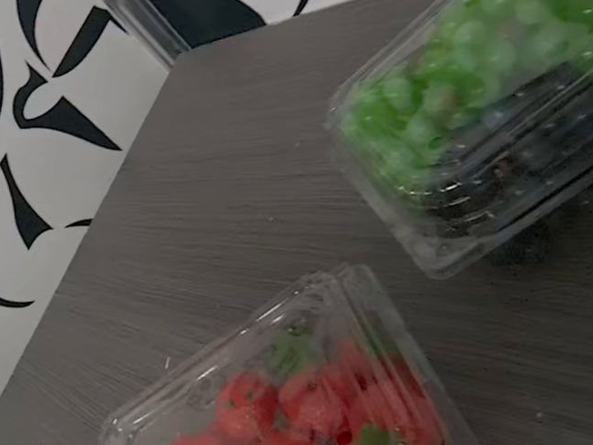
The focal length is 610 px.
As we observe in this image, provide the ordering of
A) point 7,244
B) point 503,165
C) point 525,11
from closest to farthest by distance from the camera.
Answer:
point 503,165, point 525,11, point 7,244

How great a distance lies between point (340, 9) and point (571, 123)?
349mm

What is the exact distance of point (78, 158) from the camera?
783mm

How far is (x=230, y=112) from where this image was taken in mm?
683

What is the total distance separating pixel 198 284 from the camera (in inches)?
22.04

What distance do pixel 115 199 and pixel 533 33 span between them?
47.8 centimetres

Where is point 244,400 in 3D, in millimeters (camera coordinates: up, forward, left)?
(-102, 384, 33)

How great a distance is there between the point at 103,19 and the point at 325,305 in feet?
1.934

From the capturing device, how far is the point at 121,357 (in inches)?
22.11

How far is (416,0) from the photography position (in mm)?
611

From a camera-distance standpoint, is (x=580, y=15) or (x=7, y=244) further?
(x=7, y=244)

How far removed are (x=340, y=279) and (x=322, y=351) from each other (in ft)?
0.131

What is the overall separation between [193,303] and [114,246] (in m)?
0.178

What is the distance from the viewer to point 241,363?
0.394m

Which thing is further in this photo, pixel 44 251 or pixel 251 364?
pixel 44 251

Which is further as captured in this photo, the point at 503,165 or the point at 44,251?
the point at 44,251

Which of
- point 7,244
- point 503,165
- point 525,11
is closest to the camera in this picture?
point 503,165

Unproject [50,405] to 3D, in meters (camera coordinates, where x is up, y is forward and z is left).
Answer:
(-0.176, 0.581, 0.246)

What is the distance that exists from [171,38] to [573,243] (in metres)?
0.590

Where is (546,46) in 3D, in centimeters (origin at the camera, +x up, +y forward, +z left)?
(8.1, 38.9, -11.5)

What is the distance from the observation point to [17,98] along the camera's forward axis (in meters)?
0.711

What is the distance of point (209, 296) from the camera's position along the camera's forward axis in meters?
0.542

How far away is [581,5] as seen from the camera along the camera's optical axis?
391 mm
